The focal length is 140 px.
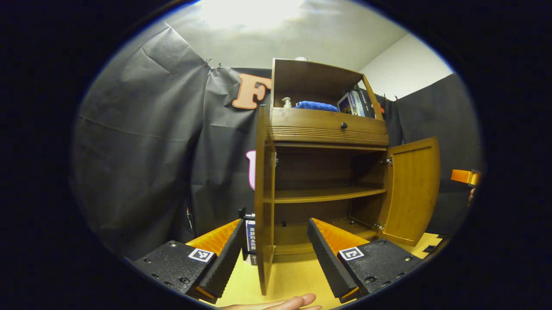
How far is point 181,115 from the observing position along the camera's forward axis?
1.610 feet

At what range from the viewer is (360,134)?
459mm

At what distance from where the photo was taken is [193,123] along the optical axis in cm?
55.3

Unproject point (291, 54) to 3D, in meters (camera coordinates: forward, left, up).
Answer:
(1.381, -0.217, 1.606)

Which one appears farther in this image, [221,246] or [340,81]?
[340,81]

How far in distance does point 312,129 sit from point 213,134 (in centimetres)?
49.7

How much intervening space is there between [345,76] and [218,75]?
0.83 meters

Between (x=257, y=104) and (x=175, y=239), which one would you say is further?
(x=257, y=104)

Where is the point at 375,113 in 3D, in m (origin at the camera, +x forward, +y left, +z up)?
(0.528, -0.505, 0.256)

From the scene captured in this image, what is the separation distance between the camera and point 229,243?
90 mm

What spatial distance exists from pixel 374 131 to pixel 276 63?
612 mm

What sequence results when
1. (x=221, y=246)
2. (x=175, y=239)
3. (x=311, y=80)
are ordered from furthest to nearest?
1. (x=311, y=80)
2. (x=175, y=239)
3. (x=221, y=246)

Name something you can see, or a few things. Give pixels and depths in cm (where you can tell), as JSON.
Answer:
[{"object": "folded blue cloth", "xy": [316, 106], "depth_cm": 50.0}, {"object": "flat inner shelf", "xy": [323, 194]}, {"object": "small dark round knob", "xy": [343, 125], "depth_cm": 44.7}, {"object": "small pale bottle", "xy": [286, 102], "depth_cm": 67.2}, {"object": "creased black cloth wall", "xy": [142, 150]}]

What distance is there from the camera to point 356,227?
606mm

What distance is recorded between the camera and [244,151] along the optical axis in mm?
765

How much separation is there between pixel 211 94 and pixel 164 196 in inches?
26.65

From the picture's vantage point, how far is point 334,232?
0.10m

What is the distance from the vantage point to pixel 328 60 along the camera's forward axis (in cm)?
150.3
